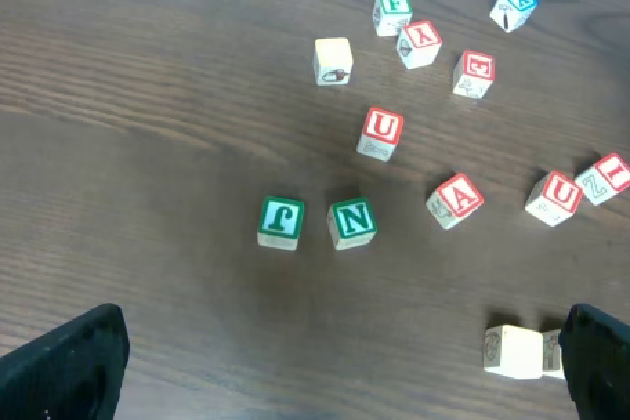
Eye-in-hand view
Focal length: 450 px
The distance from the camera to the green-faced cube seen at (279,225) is 32.6 centimeters.
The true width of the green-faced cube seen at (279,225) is 2.9 centimeters.
